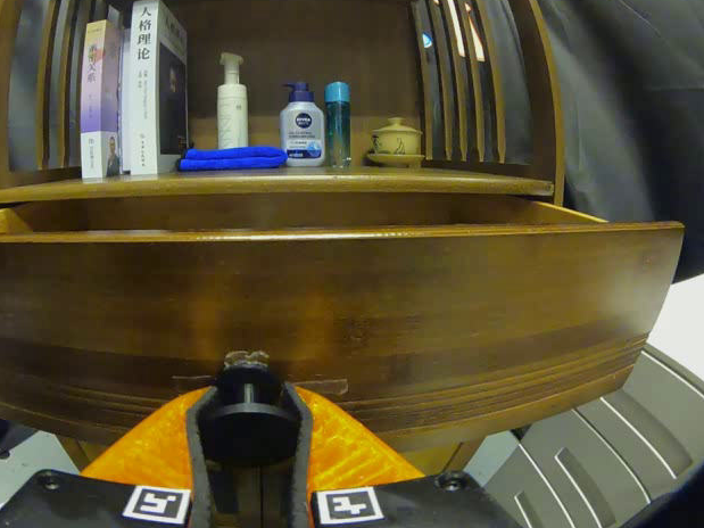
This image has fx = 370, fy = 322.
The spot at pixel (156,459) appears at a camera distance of 8.0 cm.
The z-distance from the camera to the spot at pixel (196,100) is 52.4 cm.
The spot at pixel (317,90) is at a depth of 56.3 cm.
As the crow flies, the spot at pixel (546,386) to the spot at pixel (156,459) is 20.4 cm.
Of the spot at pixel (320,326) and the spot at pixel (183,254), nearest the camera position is the spot at pixel (183,254).
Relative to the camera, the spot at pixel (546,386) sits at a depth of 19.0 cm.
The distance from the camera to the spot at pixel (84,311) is 12.4 cm.
